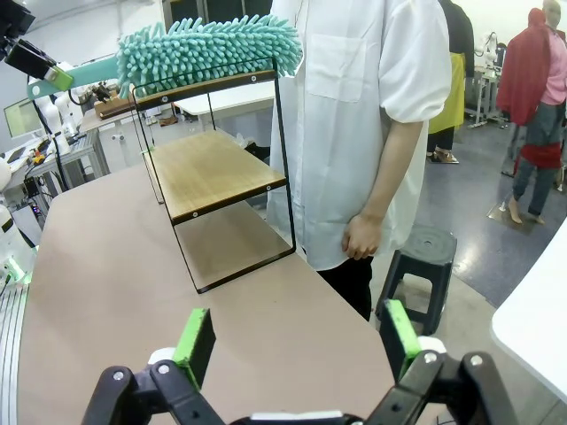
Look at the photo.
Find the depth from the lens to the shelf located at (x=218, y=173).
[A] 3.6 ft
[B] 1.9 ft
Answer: B
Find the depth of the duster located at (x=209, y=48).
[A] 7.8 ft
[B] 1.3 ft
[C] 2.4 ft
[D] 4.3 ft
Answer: B
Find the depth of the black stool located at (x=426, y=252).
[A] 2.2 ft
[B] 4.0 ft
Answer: B
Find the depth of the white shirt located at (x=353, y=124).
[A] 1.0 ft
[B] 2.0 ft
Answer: B
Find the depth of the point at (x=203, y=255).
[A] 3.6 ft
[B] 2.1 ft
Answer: B
